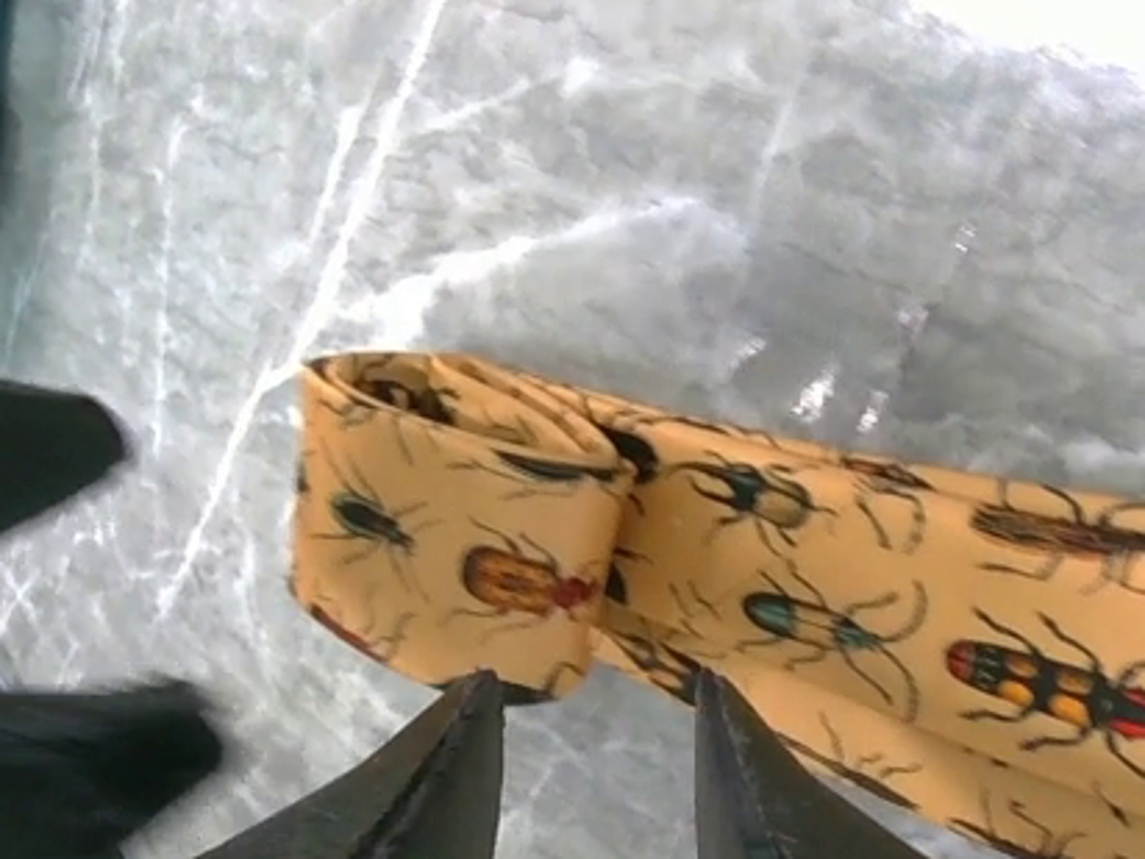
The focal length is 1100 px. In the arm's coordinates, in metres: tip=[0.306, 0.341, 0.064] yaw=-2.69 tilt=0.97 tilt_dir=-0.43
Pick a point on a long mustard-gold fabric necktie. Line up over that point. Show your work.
Long mustard-gold fabric necktie: at (1126, 690)
Going straight down, the gripper lands at: (758, 651)
Error right in the picture ≈ 0.057 m
Error up in the picture ≈ 0.005 m (measured in the arm's xy plane; from this camera angle, the point appears below the landing spot)
Picture right, in the arm's axes = (cos(yaw), sin(yaw)) = (cos(-2.69), sin(-2.69)) = (-0.900, -0.436)
Picture up, in the arm's axes = (-sin(yaw), cos(yaw)) = (0.436, -0.900)
Move = error right × picture right + error up × picture up = 0.057 × (-0.900, -0.436) + 0.005 × (0.436, -0.900) = (-0.049, -0.029) m
Target = tip + move = (0.306, 0.341) + (-0.049, -0.029) = (0.257, 0.312) m
Distance to move = √((-0.049)² + (-0.029)²) = 0.057 m
Already lined up (within 0.02 m)? 0.057 ≥ 0.02, so no
